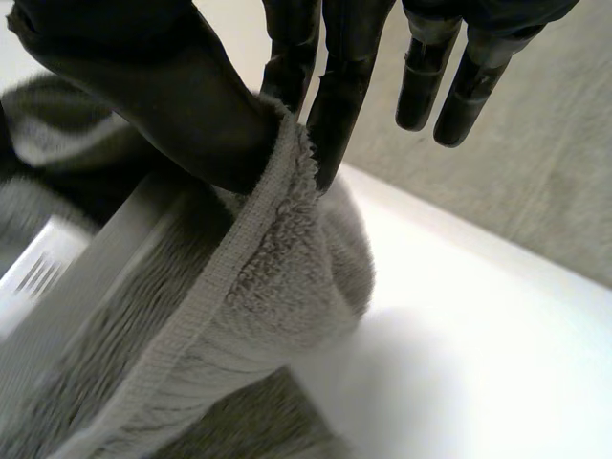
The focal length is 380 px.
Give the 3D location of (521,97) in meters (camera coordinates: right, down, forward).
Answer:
(0.335, -0.198, 0.571)

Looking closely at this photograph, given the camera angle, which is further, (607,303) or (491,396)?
(607,303)

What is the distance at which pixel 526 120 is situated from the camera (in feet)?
1.869

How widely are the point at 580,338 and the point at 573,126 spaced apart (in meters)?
0.303

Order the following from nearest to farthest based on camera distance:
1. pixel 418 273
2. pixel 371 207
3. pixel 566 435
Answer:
pixel 566 435, pixel 418 273, pixel 371 207

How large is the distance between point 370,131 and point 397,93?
90mm

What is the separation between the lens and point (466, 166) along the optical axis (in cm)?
63.8

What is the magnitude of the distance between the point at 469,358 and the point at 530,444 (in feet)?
0.283

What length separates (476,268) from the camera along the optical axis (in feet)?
1.619

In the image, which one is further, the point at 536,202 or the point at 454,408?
the point at 536,202

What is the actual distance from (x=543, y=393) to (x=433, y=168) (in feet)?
1.356

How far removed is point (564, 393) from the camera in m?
0.362

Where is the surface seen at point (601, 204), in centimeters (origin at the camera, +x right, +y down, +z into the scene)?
(41.2, -3.1, 51.5)

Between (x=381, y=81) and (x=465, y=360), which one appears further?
(x=381, y=81)

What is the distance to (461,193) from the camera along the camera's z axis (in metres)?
0.648

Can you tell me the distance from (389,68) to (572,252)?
1.471 ft

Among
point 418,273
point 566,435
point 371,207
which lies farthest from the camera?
point 371,207

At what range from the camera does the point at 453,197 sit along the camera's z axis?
65.7 centimetres

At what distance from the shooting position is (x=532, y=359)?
38.4 centimetres

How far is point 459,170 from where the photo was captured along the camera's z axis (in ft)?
2.119

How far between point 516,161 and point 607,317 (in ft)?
0.832

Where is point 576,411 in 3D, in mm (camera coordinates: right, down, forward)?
(259, 176, 354)

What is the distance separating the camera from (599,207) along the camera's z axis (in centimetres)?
51.7
